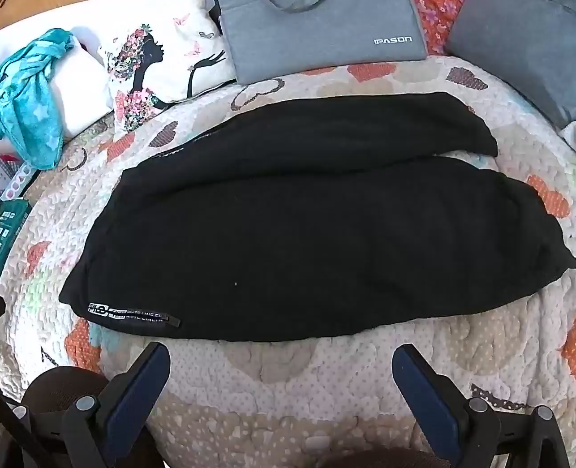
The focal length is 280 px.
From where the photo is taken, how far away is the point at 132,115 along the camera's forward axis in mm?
550

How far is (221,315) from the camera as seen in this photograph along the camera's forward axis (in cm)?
19.2

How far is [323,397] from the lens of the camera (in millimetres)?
142

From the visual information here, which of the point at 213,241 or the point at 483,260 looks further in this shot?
the point at 213,241

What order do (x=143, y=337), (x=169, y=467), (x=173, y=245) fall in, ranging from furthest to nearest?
(x=173, y=245)
(x=143, y=337)
(x=169, y=467)

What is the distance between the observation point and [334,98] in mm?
337

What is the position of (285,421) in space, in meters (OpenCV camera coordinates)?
(-0.001, 0.114, 0.141)

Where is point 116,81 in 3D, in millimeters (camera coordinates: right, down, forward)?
(-429, -406, 526)

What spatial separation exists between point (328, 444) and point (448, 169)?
0.775ft

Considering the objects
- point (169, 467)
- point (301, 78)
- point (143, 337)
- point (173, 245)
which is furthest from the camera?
point (301, 78)

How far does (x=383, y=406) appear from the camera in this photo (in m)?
0.129

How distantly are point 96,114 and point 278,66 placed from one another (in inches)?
23.74

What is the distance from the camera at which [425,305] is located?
152 mm

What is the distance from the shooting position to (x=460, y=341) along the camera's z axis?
0.141 meters

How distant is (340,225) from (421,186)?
0.080 meters

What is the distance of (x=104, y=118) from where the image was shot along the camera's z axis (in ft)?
2.267

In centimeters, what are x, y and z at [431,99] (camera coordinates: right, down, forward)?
(17.7, -17.2, 28.0)

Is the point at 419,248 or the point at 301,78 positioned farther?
the point at 301,78

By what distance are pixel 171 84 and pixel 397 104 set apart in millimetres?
478

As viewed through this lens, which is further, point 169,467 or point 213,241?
point 213,241

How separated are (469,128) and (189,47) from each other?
54.9 centimetres

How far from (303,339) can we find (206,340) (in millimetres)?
74

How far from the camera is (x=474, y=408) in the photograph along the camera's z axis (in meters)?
0.057
